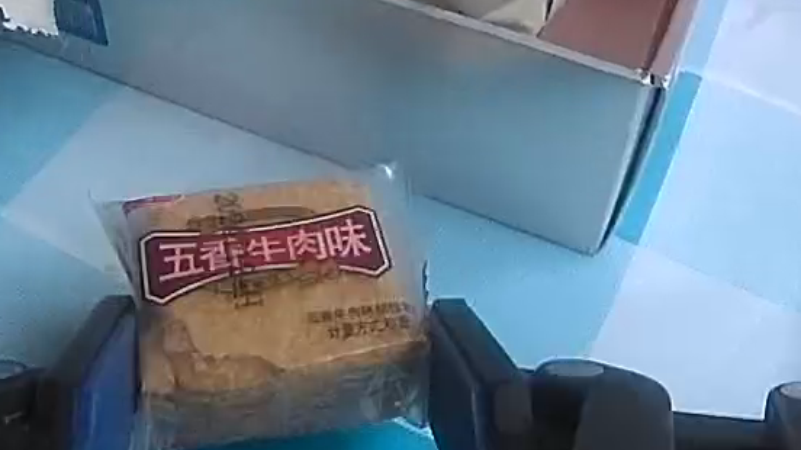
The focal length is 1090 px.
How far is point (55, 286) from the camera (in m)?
0.194
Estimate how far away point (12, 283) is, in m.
0.195
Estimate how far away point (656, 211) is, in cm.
20.8
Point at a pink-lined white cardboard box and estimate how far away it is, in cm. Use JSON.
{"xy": [378, 90], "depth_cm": 19.7}
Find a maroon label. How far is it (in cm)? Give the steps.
Location: (267, 254)
Edge pixels: (141, 269), (383, 239)
Size in pixels = √((383 - 141)² + (269 - 239)²) = 244 px
True size ≈ 3.2 cm
Distance from the camera = focal length · true size / size in pixels = 1090 · 3.2 / 244 = 14.3 cm
